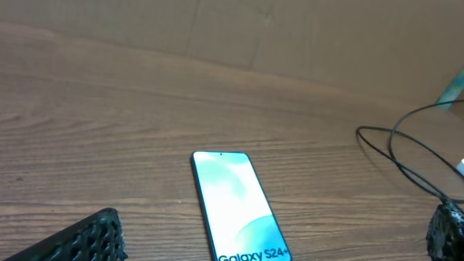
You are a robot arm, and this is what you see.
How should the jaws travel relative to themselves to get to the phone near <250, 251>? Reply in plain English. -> Should be 0.5 inches left, 6.2 inches down and 4.7 inches forward.
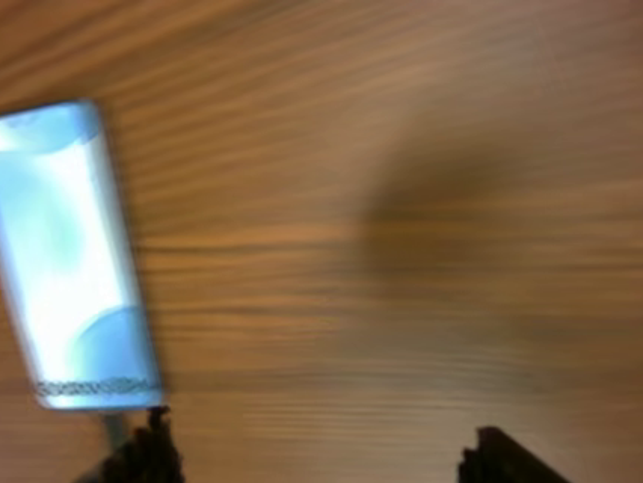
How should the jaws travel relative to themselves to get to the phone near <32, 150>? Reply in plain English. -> Should be 5.8 inches left, 1.0 inches up and 6.5 inches forward.
